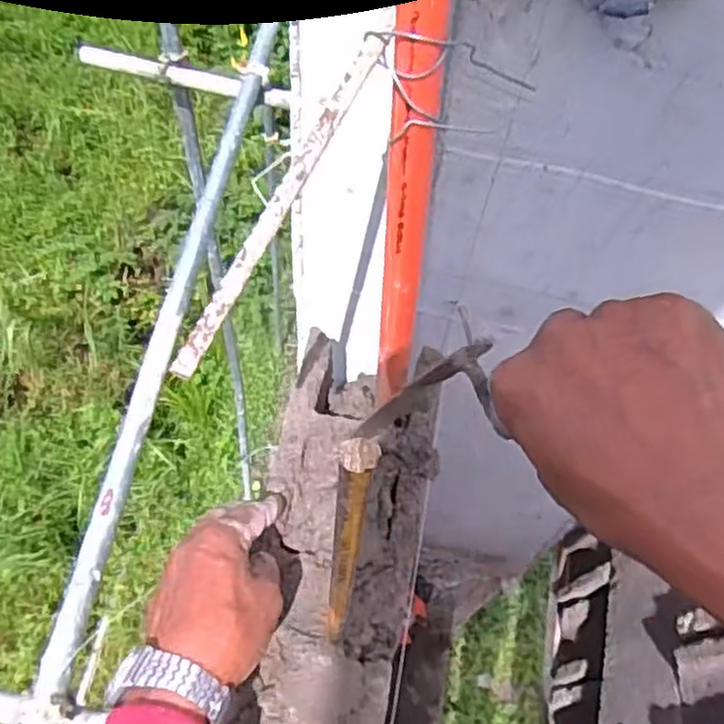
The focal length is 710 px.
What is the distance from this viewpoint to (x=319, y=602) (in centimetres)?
50.1

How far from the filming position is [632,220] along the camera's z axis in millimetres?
516

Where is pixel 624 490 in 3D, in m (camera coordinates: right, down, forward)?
(0.086, 0.042, 0.233)

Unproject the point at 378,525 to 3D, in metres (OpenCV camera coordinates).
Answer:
(0.012, 0.123, 0.535)

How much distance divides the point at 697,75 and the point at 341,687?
43.8cm

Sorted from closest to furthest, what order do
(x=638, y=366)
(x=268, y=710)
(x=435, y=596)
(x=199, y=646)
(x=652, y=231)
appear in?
(x=638, y=366)
(x=199, y=646)
(x=268, y=710)
(x=652, y=231)
(x=435, y=596)

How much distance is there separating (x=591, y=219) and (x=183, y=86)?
6.800 ft

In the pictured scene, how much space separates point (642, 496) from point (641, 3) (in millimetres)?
274

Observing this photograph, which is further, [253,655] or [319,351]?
[319,351]

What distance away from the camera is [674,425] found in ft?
0.775

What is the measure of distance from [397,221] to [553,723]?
1113mm

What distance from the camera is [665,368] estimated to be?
0.250 meters

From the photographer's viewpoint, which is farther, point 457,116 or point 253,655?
point 457,116

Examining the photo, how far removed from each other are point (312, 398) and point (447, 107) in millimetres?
251

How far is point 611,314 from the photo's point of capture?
268 mm

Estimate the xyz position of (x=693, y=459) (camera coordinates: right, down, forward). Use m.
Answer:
(0.105, 0.031, 0.226)

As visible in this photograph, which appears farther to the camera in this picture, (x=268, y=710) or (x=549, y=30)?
(x=268, y=710)

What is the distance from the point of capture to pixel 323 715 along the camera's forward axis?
0.462 m

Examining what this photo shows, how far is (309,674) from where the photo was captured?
47.4 cm

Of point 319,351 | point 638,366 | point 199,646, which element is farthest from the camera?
point 319,351

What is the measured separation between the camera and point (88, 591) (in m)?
1.246

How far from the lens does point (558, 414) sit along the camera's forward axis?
0.848ft

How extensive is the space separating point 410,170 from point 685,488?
0.769ft
